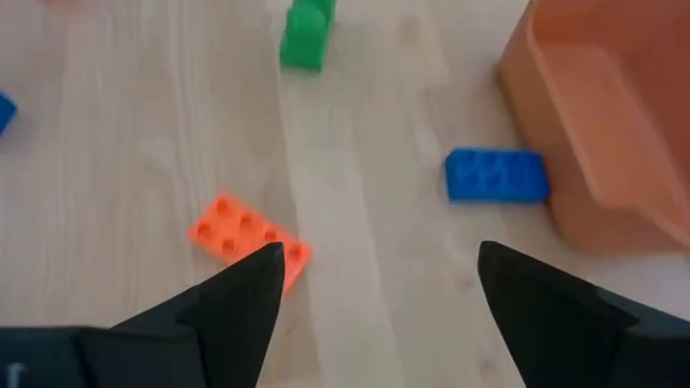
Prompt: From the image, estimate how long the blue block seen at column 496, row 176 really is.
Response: 6.7 centimeters.

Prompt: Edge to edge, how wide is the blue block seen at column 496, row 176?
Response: 3.5 centimeters.

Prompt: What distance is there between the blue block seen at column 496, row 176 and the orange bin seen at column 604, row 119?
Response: 13.5 centimeters.

